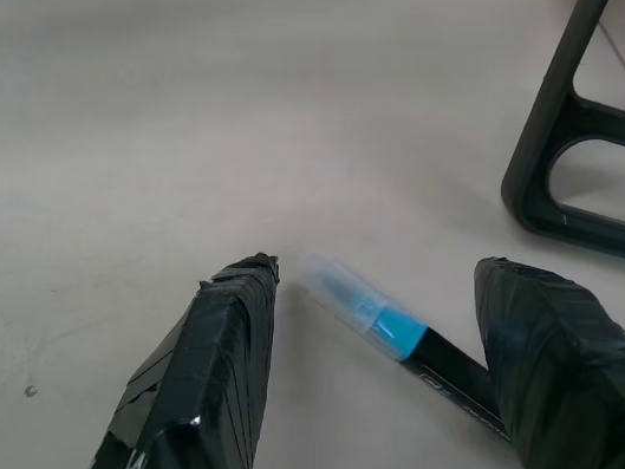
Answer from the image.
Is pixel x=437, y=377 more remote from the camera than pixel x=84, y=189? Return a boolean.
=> false
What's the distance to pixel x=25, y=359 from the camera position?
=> Estimated at 10.0 centimeters.
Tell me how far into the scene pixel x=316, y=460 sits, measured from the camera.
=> Close to 9.3 centimeters.
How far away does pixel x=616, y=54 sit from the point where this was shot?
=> I'd say 15.8 centimeters.
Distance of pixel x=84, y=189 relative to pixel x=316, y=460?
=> Just about 8.5 centimeters.
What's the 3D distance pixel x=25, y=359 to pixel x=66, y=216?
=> That's roughly 3.4 centimeters.
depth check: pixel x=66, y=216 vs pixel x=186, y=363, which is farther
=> Pixel x=66, y=216 is further.
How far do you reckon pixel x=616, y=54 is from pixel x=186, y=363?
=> About 17.6 centimeters, straight-line.
